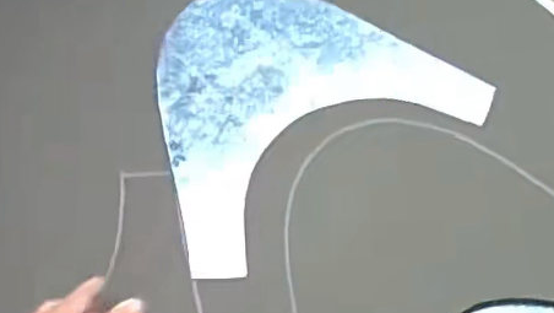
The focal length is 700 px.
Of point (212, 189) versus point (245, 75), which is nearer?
point (212, 189)

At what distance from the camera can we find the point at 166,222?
594 mm

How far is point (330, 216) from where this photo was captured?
0.581 m

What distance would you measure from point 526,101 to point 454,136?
129 millimetres

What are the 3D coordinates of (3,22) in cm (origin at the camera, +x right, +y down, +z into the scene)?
(-28.8, -14.0, 72.5)

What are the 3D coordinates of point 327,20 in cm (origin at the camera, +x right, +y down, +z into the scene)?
(5.0, -13.4, 68.7)

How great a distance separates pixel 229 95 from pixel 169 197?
116mm

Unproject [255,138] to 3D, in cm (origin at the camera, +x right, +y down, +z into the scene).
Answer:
(-1.9, -1.7, 62.5)

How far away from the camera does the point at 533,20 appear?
0.665 m

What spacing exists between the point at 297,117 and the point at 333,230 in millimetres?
116

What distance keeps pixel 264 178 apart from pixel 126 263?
0.134 m

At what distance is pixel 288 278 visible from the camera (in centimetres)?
55.7

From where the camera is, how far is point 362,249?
564 millimetres

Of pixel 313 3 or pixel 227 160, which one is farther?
pixel 313 3

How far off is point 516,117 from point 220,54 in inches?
11.76

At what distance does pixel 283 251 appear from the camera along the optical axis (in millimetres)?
570

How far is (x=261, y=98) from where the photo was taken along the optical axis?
2.128 feet

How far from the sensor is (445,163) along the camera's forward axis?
1.939 feet

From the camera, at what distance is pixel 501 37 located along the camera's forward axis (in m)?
0.687

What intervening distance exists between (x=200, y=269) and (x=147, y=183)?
0.315 feet

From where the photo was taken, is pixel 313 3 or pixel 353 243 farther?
pixel 313 3
